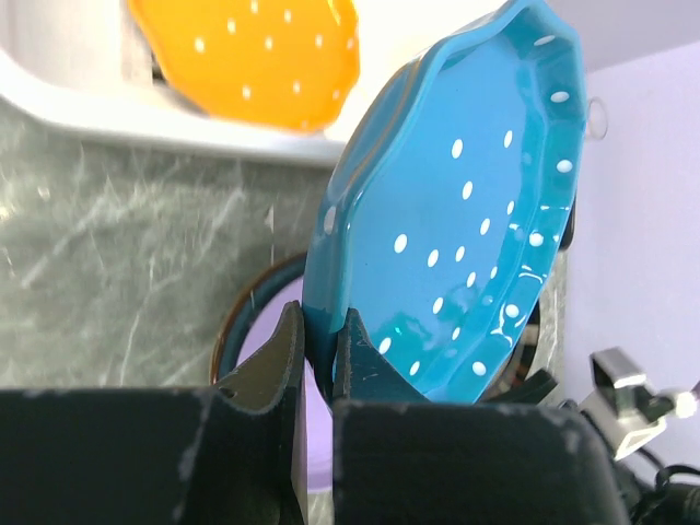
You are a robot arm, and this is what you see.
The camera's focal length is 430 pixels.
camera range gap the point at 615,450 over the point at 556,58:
0.138 m
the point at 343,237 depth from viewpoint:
0.114 m
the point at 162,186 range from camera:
0.347 m
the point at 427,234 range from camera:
0.190 m
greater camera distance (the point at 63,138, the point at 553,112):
the point at 63,138
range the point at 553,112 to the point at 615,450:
0.269 m
